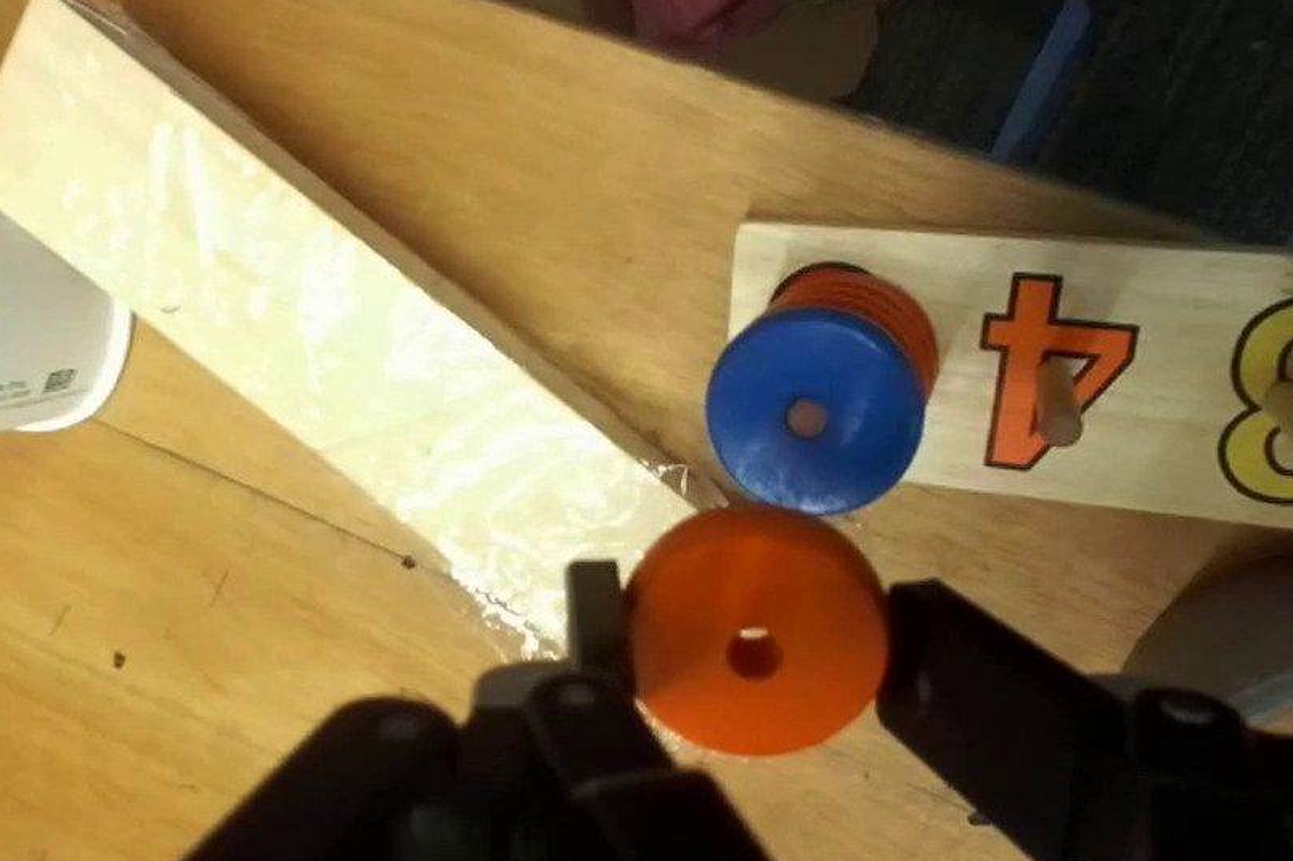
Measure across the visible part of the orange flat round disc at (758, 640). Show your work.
Physical span ~ 3.4 cm
Edge pixels: (745, 504), (770, 755)
Span in the image = sqrt((770 - 745)**2 + (755 - 504)**2) = 252 px
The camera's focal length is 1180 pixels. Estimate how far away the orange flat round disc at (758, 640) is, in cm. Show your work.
Distance from the camera = focal length * physical span / span in the image = 1180 * 3.4 / 252 = 15.9 cm
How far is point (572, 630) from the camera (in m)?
0.148
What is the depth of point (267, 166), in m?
0.262
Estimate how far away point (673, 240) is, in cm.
26.6
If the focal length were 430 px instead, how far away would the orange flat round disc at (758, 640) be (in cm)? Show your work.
Distance from the camera = focal length * physical span / span in the image = 430 * 3.4 / 252 = 5.8 cm
